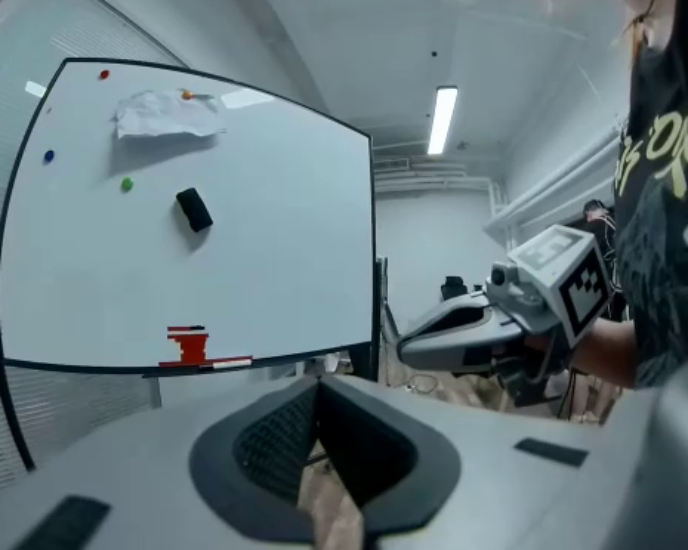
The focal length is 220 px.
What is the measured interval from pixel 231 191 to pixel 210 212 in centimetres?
8.0

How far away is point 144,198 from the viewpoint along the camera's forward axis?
1.232 ft

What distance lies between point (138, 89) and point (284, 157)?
47.2 centimetres

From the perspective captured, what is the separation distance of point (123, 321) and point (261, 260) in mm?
364

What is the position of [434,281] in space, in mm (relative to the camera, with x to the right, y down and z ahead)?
(1415, 108, 3427)

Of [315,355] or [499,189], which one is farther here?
[499,189]

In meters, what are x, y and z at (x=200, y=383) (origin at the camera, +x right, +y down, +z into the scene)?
(-0.763, 0.607, 0.996)

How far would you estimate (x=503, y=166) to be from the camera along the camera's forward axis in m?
3.108

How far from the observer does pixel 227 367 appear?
0.478 meters

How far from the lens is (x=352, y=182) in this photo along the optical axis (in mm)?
766

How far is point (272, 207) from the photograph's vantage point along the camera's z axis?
57.8 cm

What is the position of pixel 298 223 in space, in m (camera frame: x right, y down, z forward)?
(-0.132, -0.149, 0.626)

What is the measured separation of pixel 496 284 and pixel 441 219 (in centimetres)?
364.6

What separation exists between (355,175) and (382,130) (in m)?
2.827

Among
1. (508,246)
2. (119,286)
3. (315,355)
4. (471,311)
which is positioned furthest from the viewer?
(508,246)

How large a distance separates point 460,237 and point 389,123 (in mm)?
2022

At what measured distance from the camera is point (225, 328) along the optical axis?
491 millimetres

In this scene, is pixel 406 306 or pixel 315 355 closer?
pixel 315 355

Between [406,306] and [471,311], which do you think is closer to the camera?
[471,311]

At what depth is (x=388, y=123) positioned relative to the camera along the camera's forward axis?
9.126ft

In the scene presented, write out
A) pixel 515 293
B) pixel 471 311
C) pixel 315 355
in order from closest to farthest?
pixel 515 293 < pixel 471 311 < pixel 315 355

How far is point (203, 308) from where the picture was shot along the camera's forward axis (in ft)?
1.512

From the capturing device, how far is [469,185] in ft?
10.558
